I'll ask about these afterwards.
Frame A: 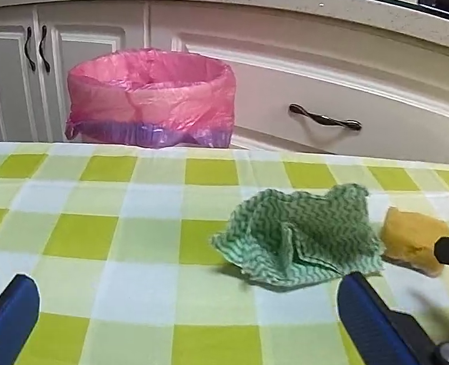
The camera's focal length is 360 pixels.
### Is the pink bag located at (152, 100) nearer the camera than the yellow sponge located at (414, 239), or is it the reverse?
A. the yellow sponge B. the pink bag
A

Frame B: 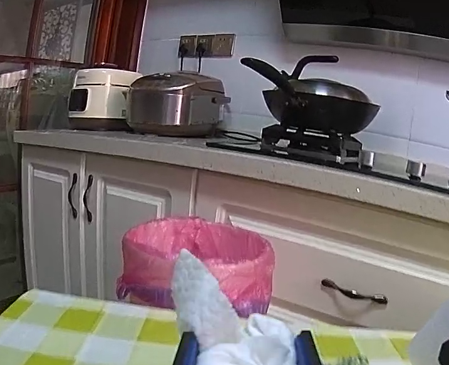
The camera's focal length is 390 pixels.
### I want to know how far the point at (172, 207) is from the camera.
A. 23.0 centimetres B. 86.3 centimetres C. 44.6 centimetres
B

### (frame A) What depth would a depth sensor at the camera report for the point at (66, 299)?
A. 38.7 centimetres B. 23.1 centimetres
B

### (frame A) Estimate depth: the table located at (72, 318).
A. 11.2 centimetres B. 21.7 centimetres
B

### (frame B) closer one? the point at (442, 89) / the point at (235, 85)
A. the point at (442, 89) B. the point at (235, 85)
A

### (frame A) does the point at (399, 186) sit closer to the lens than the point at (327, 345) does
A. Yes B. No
B

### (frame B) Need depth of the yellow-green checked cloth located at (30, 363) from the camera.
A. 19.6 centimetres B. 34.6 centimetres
B

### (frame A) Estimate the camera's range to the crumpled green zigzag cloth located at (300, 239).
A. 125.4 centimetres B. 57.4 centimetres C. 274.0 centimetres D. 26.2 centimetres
D

